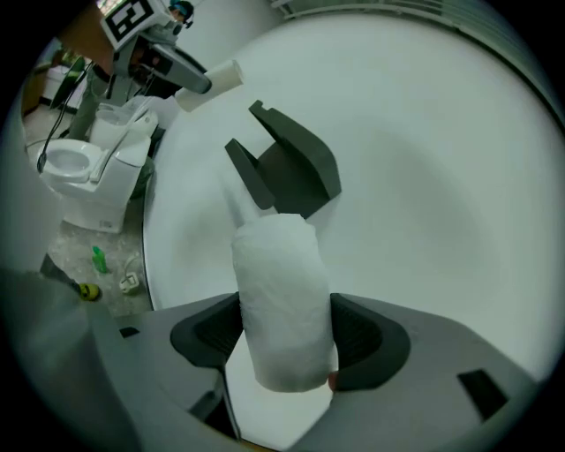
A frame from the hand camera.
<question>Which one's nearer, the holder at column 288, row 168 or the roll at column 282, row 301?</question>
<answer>the roll</answer>
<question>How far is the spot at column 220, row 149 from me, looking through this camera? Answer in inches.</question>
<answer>13.9 inches</answer>
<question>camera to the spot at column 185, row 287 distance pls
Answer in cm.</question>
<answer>35.3 centimeters</answer>
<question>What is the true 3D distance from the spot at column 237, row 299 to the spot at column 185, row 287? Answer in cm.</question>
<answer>43.3 centimeters</answer>
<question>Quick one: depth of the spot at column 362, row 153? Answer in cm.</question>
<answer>17.4 centimeters</answer>
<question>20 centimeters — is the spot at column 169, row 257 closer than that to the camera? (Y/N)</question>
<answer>N</answer>
